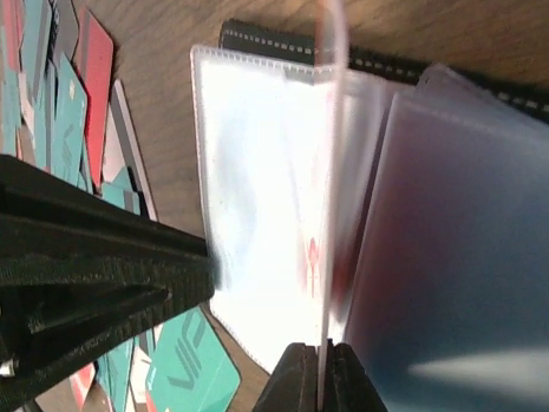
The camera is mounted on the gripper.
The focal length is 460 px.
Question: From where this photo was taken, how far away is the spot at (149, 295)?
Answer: 0.159 m

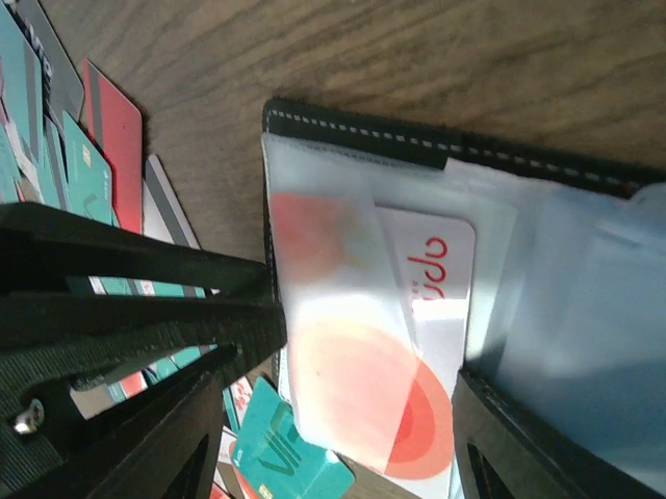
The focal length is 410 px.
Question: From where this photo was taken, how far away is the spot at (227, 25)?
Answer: 0.113 m

